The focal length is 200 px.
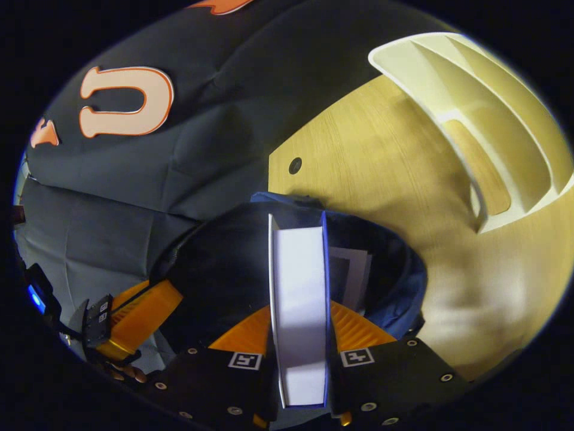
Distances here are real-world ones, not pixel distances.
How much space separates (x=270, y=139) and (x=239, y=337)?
595 millimetres

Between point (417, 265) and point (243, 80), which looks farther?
point (243, 80)

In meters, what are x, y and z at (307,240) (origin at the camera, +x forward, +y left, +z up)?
(0.126, -0.013, -0.019)

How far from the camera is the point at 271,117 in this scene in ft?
1.486

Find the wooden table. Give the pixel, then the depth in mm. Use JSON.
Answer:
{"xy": [388, 161], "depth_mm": 299}

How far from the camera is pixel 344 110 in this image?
0.409 m

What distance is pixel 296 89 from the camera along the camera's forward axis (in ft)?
1.183

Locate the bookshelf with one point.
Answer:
(495,137)

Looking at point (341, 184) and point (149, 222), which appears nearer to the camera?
point (341, 184)

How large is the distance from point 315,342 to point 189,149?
57.8cm

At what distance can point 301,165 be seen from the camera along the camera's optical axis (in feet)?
1.667

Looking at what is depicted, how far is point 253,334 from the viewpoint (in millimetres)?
94

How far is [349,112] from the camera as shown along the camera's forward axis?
395 mm

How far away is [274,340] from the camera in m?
0.092

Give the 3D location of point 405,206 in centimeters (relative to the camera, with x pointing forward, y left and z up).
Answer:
(26.4, -18.8, 1.7)

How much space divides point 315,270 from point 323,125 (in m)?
0.480

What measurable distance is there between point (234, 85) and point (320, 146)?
0.907ft

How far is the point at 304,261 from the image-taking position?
121 mm
